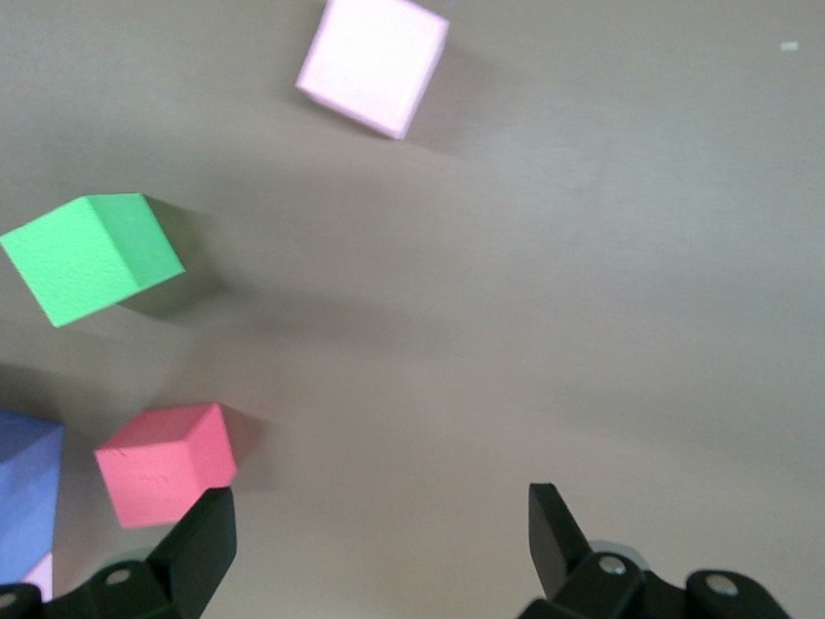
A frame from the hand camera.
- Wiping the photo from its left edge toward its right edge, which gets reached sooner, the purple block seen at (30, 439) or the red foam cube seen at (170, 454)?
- the purple block
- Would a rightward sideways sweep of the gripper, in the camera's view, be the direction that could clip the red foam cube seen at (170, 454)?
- no
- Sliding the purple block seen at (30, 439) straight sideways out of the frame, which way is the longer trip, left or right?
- right
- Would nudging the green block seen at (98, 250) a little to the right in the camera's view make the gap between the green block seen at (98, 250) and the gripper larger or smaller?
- smaller
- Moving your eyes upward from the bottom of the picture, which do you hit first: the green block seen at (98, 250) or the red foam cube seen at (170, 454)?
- the red foam cube
